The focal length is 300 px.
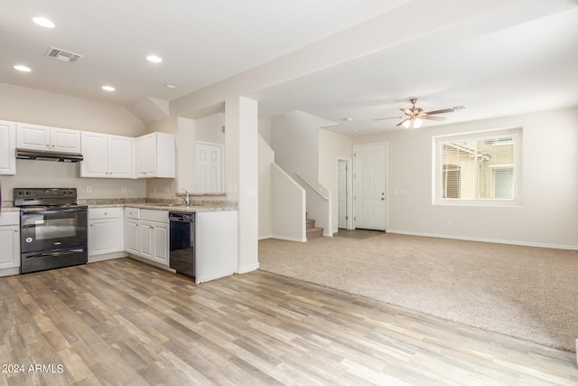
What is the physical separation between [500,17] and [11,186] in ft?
20.1

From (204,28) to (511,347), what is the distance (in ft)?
12.2

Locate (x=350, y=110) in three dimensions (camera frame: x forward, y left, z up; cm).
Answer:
(581, -120, 160)

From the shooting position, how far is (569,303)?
2975mm

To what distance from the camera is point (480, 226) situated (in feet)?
21.5

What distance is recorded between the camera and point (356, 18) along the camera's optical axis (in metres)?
2.71

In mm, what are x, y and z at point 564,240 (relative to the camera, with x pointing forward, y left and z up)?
(5676, -5233, -891)

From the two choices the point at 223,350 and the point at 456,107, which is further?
the point at 456,107

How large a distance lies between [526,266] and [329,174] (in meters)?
4.46

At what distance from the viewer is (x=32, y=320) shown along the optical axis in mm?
2553

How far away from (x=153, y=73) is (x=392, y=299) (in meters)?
4.02

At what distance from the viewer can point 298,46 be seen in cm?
324

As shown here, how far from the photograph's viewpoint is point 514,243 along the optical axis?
6168 millimetres

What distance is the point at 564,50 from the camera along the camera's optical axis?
10.9ft

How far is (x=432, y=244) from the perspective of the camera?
20.2 ft

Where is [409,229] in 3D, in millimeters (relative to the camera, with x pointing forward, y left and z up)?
(7664, -3088, -925)

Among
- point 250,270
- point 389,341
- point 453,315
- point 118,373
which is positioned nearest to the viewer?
point 118,373

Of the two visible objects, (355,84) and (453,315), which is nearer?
(453,315)

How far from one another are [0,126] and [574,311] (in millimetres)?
6985

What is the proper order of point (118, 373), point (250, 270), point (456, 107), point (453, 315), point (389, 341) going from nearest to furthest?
point (118, 373)
point (389, 341)
point (453, 315)
point (250, 270)
point (456, 107)

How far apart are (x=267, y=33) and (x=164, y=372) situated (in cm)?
297

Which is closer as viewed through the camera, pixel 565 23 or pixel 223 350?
pixel 223 350

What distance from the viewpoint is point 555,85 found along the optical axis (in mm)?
4402
